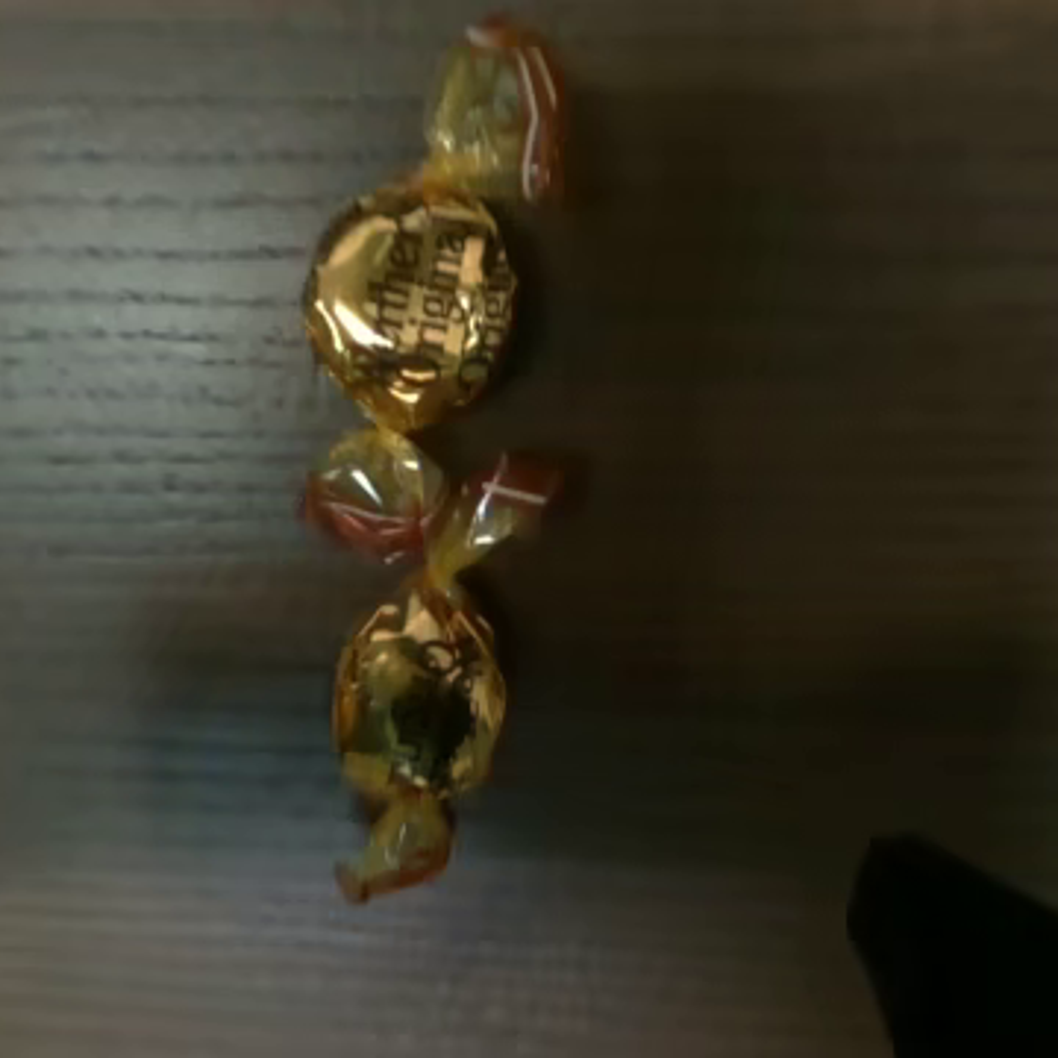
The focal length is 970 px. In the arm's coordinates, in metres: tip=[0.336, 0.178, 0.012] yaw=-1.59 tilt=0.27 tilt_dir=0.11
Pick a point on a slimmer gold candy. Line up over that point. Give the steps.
Slimmer gold candy: pixel (418, 706)
Spot straight below the gripper: (424, 790)
Error right in the picture ~ -0.001 m
Error up in the picture ~ 0.010 m
Picture right, in the arm's axes = (cos(yaw), sin(yaw)) = (cos(-1.59), sin(-1.59)) = (-0.019, -1.000)
Picture up, in the arm's axes = (-sin(yaw), cos(yaw)) = (1.000, -0.019)
Move = error right * picture right + error up * picture up = -0.001 * (-0.019, -1.000) + 0.010 * (1.000, -0.019) = (0.010, 0.001) m
New position = tip + move = (0.336, 0.178) + (0.010, 0.001) = (0.346, 0.179) m
Distance to move = sqrt(0.010**2 + 0.001**2) = 0.010 m
Lined up already (within 0.02 m)? 0.010 < 0.02, so yes
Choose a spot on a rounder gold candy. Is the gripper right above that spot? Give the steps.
Rounder gold candy: pixel (415, 298)
Spot straight below the gripper: (424, 790)
Error right in the picture ~ -0.003 m
Error up in the picture ~ 0.054 m
Picture right, in the arm's axes = (cos(yaw), sin(yaw)) = (cos(-1.59), sin(-1.59)) = (-0.019, -1.000)
Picture up, in the arm's axes = (-sin(yaw), cos(yaw)) = (1.000, -0.019)
Move = error right * picture right + error up * picture up = -0.003 * (-0.019, -1.000) + 0.054 * (1.000, -0.019) = (0.054, 0.002) m
New position = tip + move = (0.336, 0.178) + (0.054, 0.002) = (0.390, 0.180) m
Distance to move = sqrt(0.054**2 + 0.002**2) = 0.054 m
Lined up (within 0.02 m)? 0.054 >= 0.02, so no
